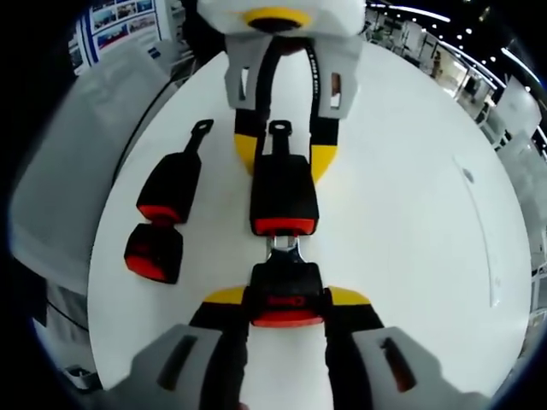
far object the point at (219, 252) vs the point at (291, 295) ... the point at (219, 252)
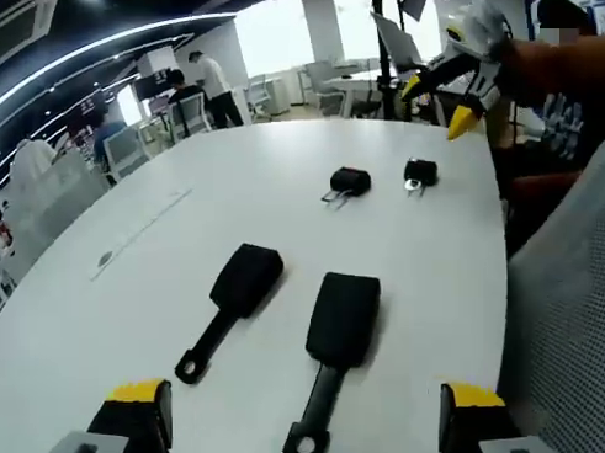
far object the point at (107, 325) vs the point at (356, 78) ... the point at (356, 78)
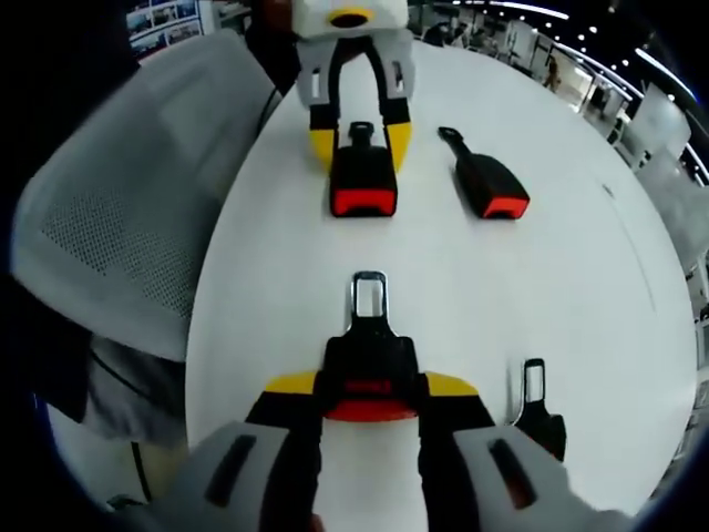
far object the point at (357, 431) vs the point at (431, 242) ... the point at (431, 242)
